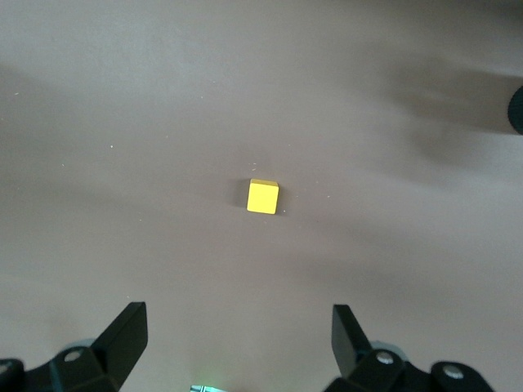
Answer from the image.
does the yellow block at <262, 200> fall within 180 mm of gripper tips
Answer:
no
